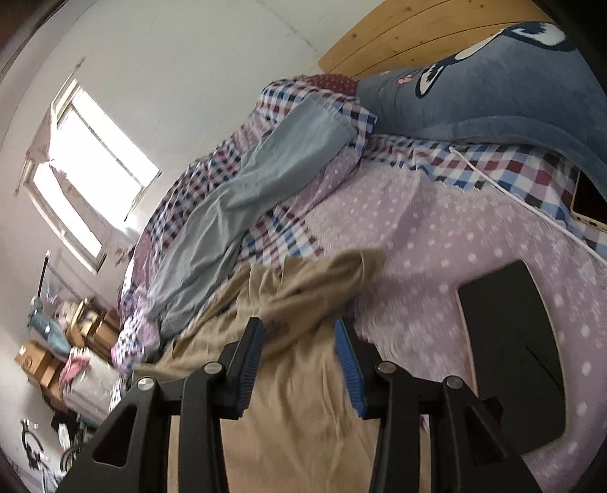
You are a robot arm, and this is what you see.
### How far is point (x=332, y=295) from where the picture was taken? (Unit: m)
0.239 m.

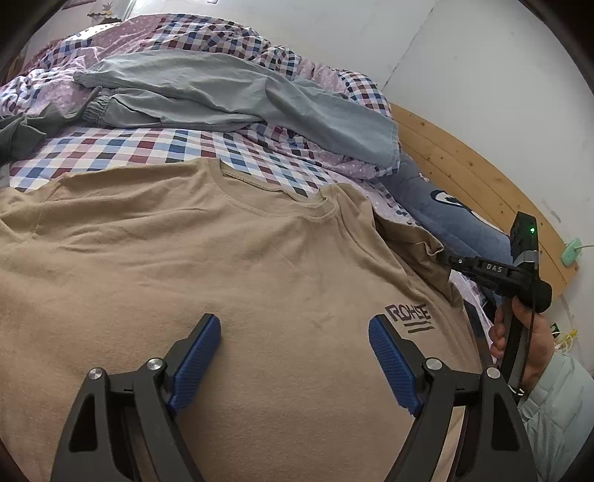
### How far is point (x=395, y=102) from where the picture was taken? (Unit: m)
1.059 m.

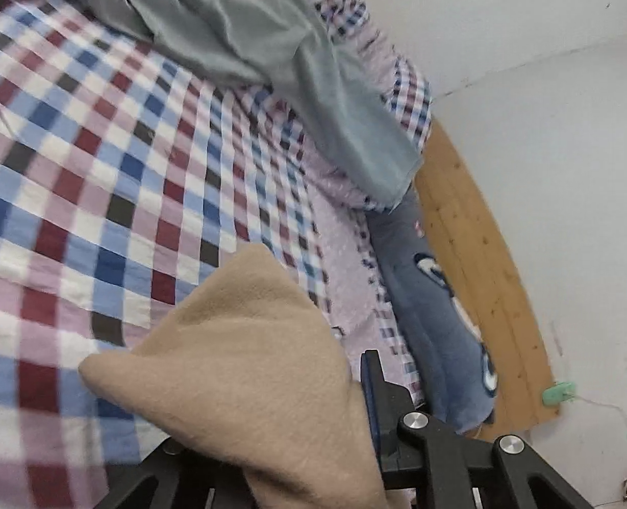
### How far is point (x=558, y=260) from where the picture was taken? (Unit: m)
0.890 m.

